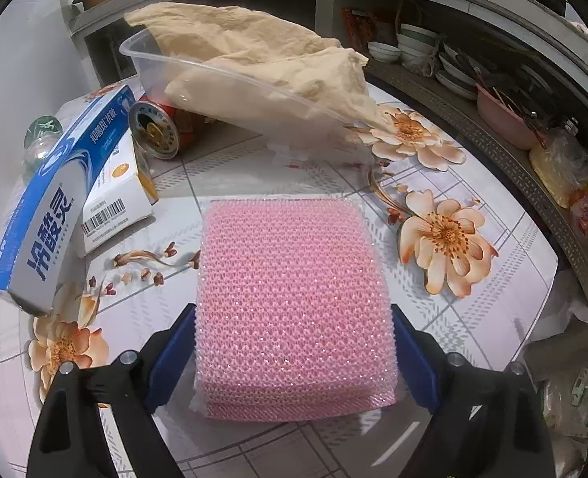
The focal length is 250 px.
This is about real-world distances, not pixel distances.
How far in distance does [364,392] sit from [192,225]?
0.13 meters

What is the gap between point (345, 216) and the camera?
0.376 feet

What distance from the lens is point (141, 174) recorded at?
0.14 metres

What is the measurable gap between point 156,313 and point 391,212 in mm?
153

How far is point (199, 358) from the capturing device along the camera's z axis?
3.06 inches

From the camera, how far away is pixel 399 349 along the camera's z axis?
8.3 centimetres

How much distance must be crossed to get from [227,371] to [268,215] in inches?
2.68

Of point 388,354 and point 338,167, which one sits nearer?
point 388,354

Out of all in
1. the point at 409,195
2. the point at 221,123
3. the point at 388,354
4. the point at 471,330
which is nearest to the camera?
the point at 388,354

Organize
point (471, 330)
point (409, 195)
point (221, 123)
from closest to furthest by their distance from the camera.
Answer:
point (471, 330), point (409, 195), point (221, 123)

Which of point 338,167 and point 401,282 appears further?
point 338,167

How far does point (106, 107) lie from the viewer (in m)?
0.13

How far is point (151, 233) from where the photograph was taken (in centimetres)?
14.2

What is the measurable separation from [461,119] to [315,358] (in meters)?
0.72

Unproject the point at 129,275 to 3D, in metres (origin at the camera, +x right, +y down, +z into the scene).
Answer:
(-0.101, 0.022, 0.125)

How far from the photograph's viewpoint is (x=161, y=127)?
15.2cm

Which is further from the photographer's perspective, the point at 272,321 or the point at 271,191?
the point at 271,191

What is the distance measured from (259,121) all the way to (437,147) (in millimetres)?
166

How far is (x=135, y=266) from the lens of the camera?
0.13m

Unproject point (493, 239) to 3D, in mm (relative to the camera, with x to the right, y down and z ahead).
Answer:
(148, -1, 138)

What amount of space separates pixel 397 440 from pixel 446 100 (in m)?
0.77

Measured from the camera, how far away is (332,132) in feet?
0.45

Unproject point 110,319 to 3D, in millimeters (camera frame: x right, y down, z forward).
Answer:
(-107, 46, 109)
